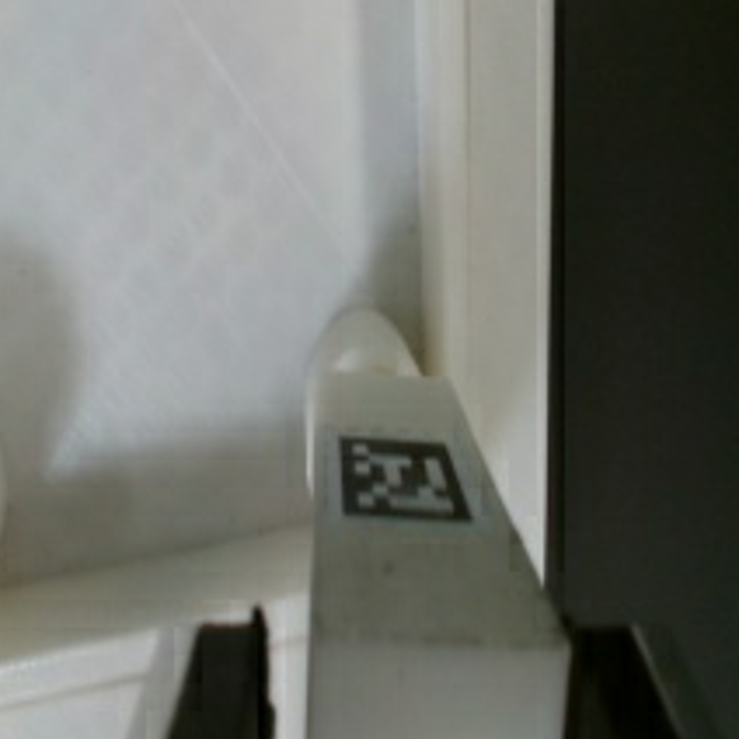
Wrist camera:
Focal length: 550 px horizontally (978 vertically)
Of the white panel @ 155,301 and the spot at 475,510, the more distant from the viewpoint is the white panel @ 155,301.
Along the camera's viewing axis, the black table @ 660,266 is 17.0 cm out.
Along the camera's viewing axis, the spot at 54,440 is 14.9 cm out.
